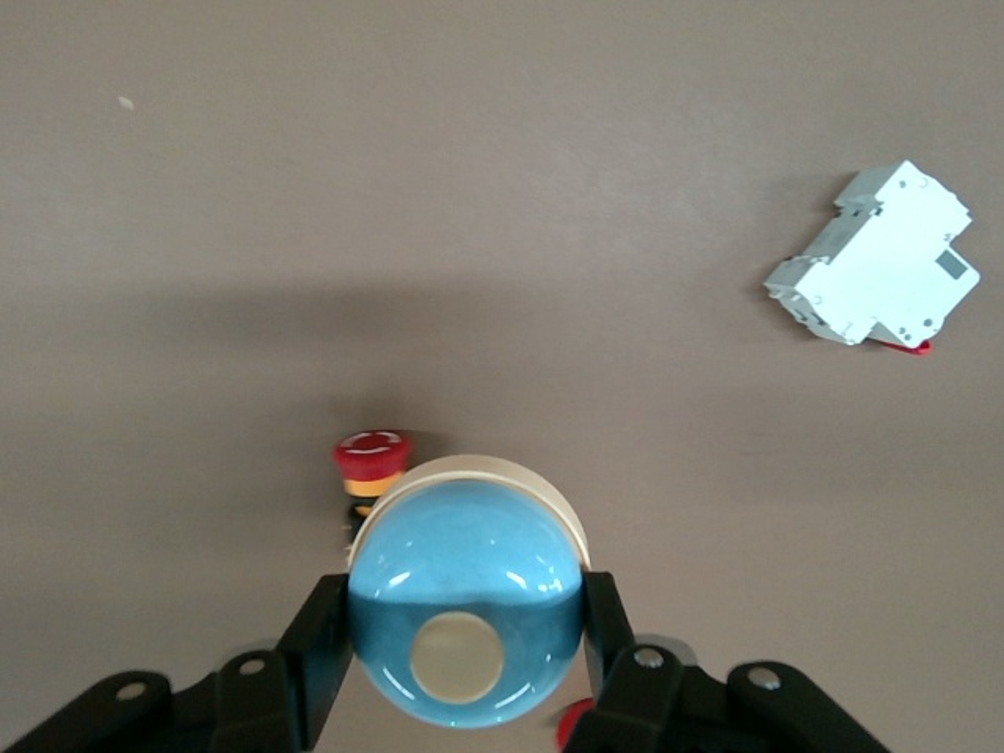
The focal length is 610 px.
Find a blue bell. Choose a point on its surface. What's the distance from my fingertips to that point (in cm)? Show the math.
Where the fingertips would meet: at (465, 599), depth ≈ 16.4 cm
Blue bell: at (466, 606), depth ≈ 13.1 cm
Forward = object depth - fingertip depth = 13.1 - 16.4 = -3.3 cm
Right of the fingertips ≈ 0.2 cm
Down from the fingertips ≈ -1.1 cm
Straight-line distance = sqrt(forward^2 + right^2 + down^2) = sqrt((-3.3)^2 + 0.2^2 + (-1.1)^2) = 3.5 cm
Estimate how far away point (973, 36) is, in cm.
28.8
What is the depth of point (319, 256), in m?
0.307
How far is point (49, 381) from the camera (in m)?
0.318
